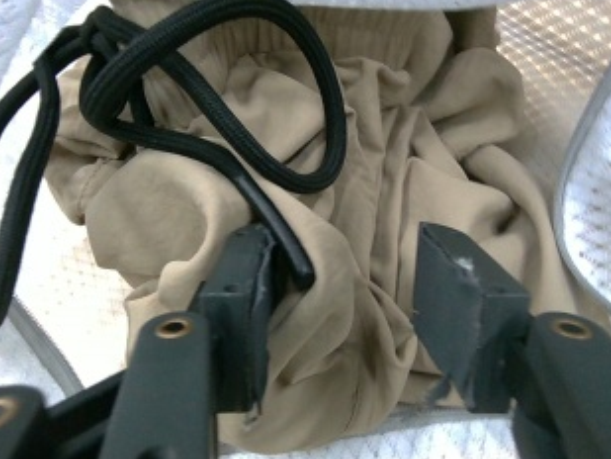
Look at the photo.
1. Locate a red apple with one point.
no red apple in view
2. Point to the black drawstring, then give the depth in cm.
(214, 109), 10.1 cm
